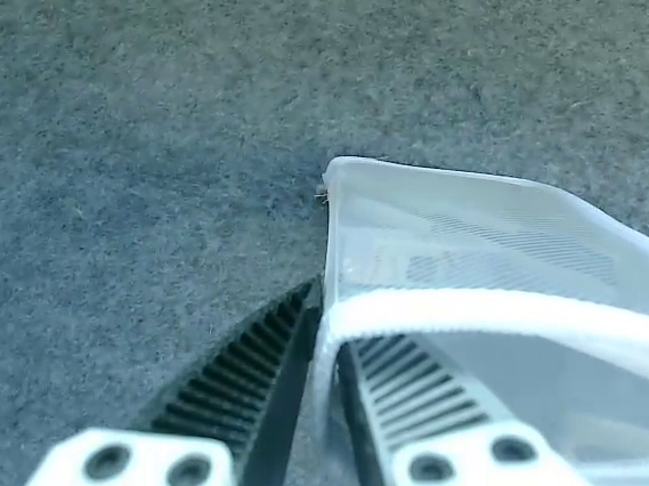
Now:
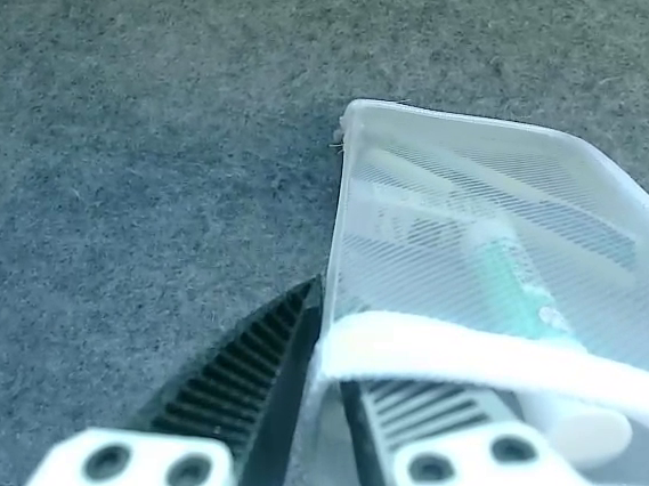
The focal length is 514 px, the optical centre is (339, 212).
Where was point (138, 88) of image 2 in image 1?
[138, 113]
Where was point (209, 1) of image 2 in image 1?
[206, 32]
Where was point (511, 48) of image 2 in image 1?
[489, 74]
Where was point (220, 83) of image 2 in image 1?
[216, 108]
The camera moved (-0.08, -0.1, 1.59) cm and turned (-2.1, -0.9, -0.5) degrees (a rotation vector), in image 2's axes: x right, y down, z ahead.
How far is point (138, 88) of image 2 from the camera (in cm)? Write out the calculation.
Same point in image 1: (138, 113)
Lens distortion: small
Without the rotation = (138, 113) rotated by (2.1, 0.9, 0.5) degrees = (147, 92)
Parallax in x = 147 - 138 = 9 px, too small to triangulate
Depth ≈ 28.5 cm
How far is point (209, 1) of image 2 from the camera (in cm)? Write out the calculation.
Same point in image 1: (206, 32)
Lens distortion: small
Without the rotation = (206, 32) rotated by (2.1, 0.9, 0.5) degrees = (214, 10)
Parallax in y = 10 - 1 = 9 px, too small to triangulate
Depth ≈ 29.9 cm
